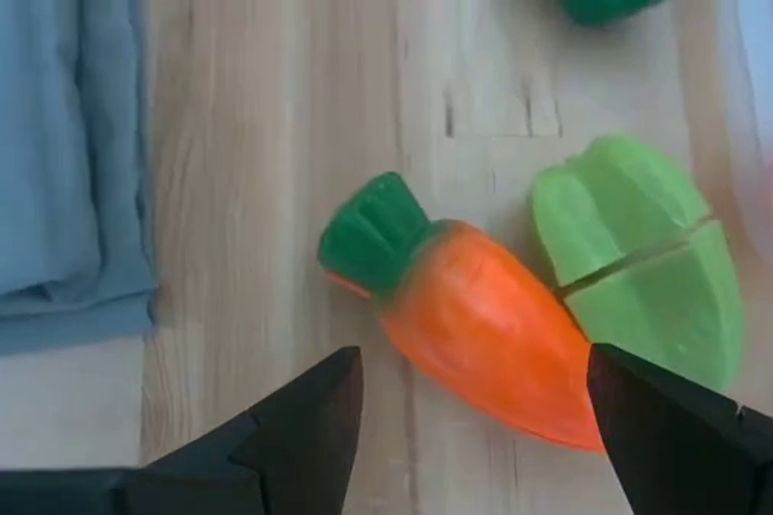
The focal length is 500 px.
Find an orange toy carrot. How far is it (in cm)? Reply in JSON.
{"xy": [477, 321], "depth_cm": 11.6}
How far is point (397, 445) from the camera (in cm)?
14.5
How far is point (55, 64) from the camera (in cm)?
12.9
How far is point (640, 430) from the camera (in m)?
0.084
